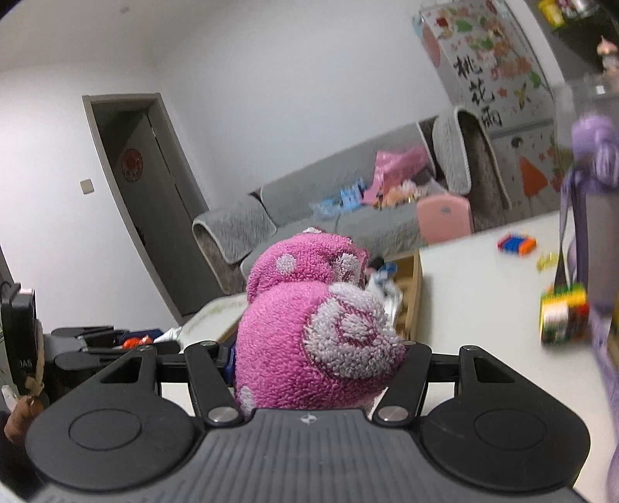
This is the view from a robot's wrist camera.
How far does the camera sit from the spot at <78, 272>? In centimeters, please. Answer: approximately 119.7 cm
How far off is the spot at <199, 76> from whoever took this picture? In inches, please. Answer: approximately 71.3 in
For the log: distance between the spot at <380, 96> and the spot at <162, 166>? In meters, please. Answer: approximately 1.781 m
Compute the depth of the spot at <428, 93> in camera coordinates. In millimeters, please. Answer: approximately 1435 mm
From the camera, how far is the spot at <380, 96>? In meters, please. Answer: approximately 1.544 m
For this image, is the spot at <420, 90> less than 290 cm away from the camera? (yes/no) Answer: yes
